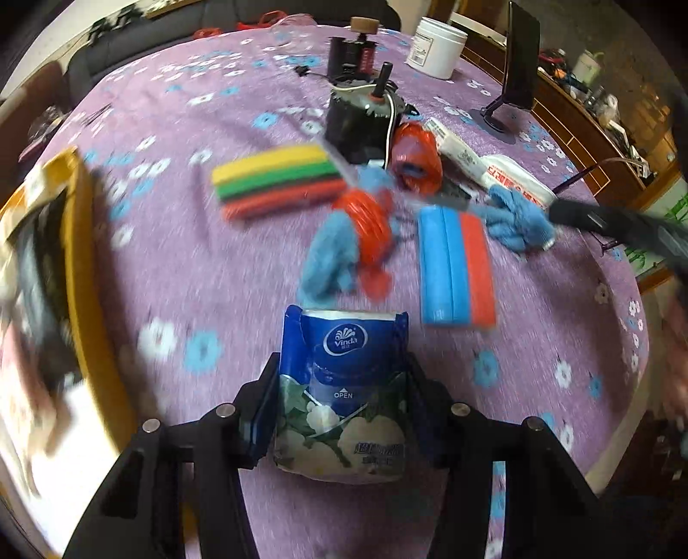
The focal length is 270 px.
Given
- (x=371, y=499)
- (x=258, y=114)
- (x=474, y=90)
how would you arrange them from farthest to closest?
1. (x=474, y=90)
2. (x=258, y=114)
3. (x=371, y=499)

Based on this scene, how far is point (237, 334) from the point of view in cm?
13.1

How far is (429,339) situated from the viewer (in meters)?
0.148

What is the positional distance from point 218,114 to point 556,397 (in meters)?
0.393

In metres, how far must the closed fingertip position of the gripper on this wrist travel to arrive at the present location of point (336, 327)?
0.030

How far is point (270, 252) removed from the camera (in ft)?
0.501

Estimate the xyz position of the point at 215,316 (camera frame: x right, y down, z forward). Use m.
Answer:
(-0.070, 0.015, 0.132)

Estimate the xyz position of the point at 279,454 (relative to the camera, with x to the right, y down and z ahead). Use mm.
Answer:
(-25, 66, 88)

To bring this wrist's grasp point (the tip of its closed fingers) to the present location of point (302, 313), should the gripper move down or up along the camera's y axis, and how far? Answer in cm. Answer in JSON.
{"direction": "up", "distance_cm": 2.4}

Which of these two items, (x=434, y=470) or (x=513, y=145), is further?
(x=513, y=145)

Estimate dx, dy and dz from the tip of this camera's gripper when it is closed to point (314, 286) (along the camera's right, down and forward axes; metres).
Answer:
(-0.015, -0.036, 0.005)

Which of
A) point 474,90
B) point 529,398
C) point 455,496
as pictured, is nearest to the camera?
point 455,496

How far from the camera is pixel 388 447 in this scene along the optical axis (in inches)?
3.50

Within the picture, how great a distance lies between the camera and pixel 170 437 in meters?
0.064

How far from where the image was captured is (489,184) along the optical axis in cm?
20.2

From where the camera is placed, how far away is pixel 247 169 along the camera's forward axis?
0.500ft

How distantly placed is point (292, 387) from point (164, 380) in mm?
79

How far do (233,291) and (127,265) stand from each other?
0.273 ft

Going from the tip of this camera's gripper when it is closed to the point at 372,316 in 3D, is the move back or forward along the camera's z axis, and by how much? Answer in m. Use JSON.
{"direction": "back", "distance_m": 0.019}

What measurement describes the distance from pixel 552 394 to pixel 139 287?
301 mm

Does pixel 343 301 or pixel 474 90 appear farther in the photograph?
pixel 474 90

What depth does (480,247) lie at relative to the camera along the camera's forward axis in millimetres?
159

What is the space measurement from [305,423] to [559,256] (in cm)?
27.7

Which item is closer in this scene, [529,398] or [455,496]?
[455,496]

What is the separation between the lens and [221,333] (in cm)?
13.0

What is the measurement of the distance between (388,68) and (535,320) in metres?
0.213

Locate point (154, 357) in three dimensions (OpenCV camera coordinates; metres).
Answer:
(-0.105, 0.038, 0.116)
